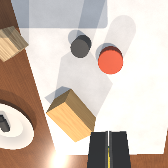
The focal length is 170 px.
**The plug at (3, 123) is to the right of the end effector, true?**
No.

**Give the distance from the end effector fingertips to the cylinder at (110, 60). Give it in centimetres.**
roughly 20.3 centimetres

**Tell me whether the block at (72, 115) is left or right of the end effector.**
Left!

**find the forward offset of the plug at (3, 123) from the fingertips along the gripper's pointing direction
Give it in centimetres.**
Estimated 21.9 centimetres.

